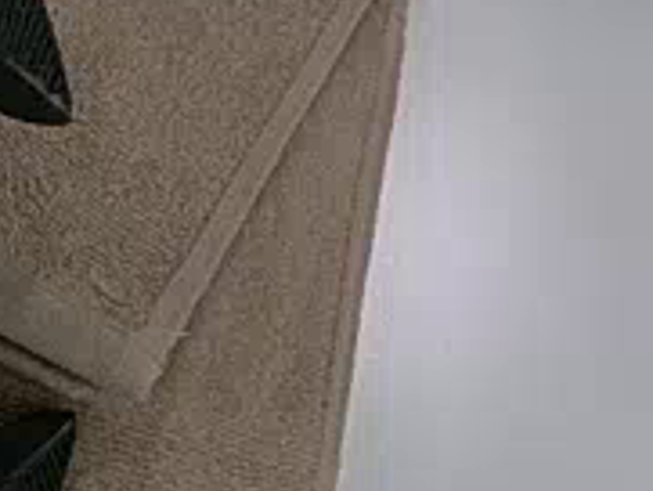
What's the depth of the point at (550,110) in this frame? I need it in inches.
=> 15.1 inches
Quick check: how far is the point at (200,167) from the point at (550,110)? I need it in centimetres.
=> 21.1 centimetres
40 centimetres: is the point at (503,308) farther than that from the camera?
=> no
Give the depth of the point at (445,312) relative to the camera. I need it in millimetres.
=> 293 millimetres
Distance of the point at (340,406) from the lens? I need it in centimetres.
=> 24.0 centimetres
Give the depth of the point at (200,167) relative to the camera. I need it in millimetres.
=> 239 millimetres
